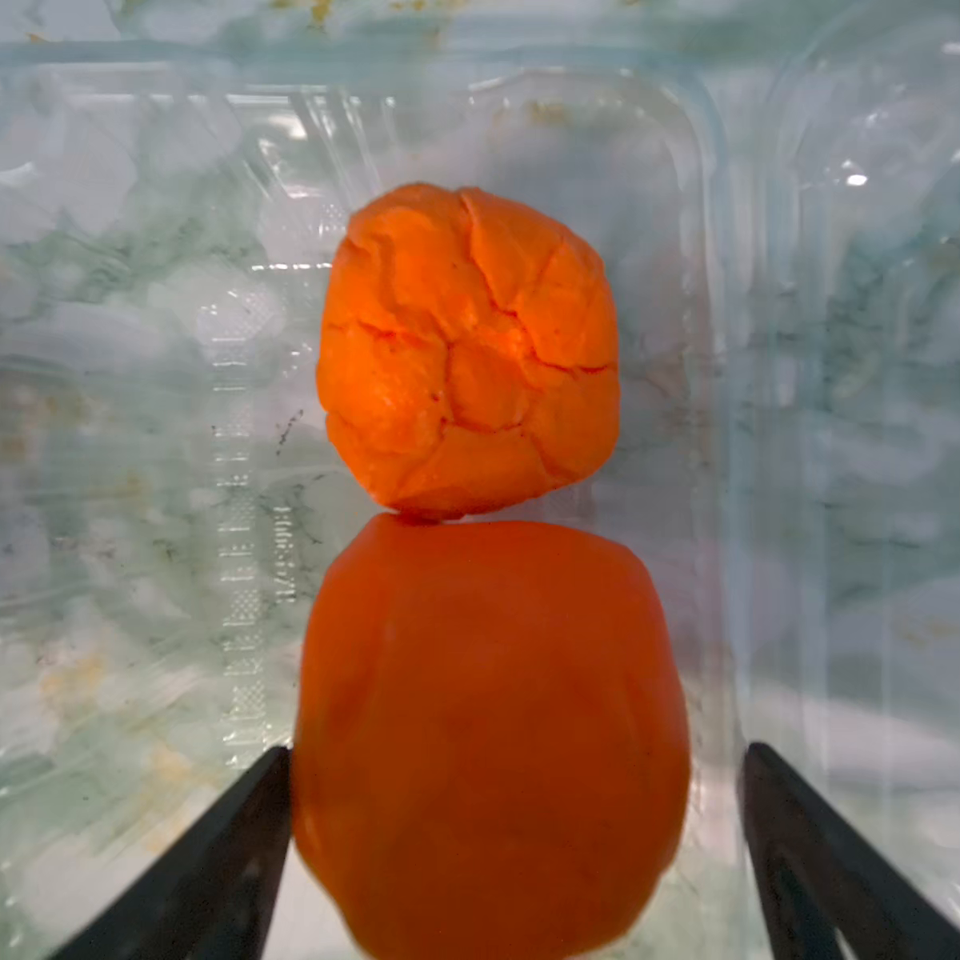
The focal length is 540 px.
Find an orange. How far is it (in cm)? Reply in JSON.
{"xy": [470, 314], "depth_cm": 9.7}
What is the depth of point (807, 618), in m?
0.138
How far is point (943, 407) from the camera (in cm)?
13.2
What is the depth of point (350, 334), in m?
0.098
